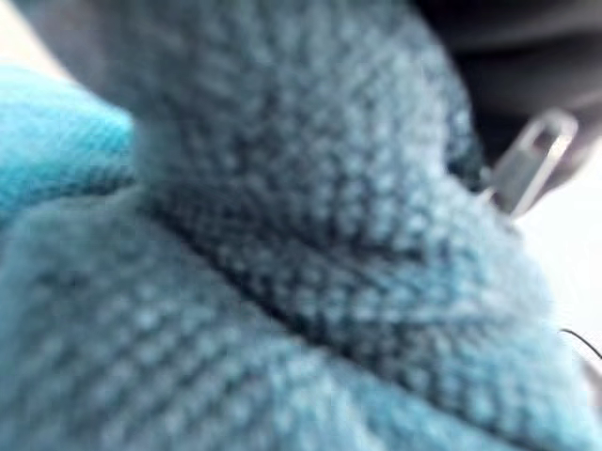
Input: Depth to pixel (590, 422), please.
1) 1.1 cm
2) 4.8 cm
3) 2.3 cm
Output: 2) 4.8 cm
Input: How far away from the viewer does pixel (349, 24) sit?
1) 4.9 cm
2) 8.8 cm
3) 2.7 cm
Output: 1) 4.9 cm
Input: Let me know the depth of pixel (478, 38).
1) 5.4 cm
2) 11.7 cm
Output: 1) 5.4 cm
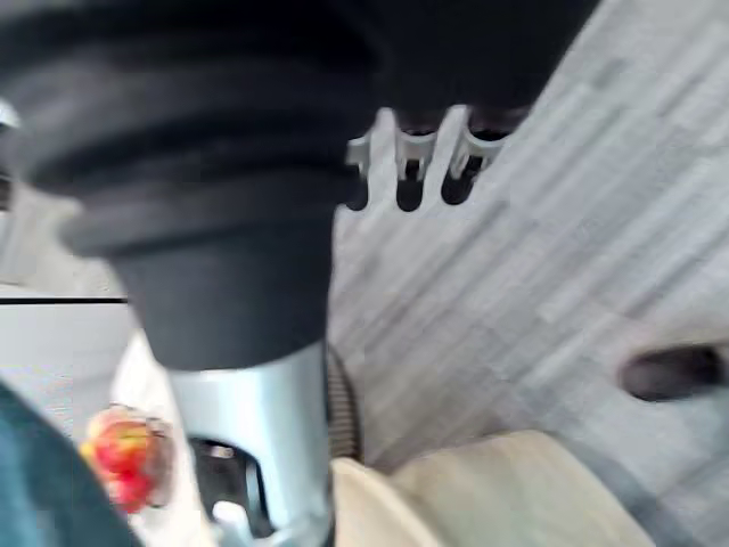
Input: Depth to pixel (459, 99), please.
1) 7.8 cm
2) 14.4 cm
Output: 1) 7.8 cm
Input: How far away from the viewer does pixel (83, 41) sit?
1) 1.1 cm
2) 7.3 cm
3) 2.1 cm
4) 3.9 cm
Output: 4) 3.9 cm
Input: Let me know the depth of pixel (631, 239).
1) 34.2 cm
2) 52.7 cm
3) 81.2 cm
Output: 2) 52.7 cm
